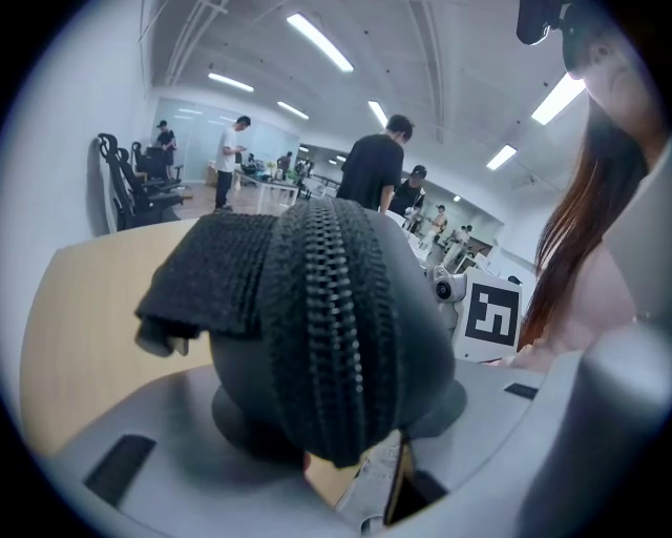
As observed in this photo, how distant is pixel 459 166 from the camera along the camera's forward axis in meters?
3.369

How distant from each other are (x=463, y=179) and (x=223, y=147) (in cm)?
565.0

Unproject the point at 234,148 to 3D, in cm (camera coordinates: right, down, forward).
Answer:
(-150.8, -173.5, 176.2)

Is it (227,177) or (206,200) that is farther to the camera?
(206,200)

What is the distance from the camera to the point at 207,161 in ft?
10.158

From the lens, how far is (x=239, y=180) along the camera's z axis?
3.709 m

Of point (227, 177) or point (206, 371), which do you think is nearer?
point (206, 371)

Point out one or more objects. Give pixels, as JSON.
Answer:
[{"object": "closed zipper", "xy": [336, 316]}]

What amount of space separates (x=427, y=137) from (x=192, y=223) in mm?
5366

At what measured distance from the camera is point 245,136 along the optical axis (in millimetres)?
3540

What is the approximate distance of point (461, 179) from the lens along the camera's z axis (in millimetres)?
3555

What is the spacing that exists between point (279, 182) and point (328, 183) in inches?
137.16

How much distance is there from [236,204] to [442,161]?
542.9 cm

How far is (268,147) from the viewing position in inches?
168.86

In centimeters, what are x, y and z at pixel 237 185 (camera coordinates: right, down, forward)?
(-279.9, -229.0, 374.1)

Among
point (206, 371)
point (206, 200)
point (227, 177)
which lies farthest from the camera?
point (206, 200)

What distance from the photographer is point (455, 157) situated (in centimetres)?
326.3

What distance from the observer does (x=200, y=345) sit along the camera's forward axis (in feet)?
0.763
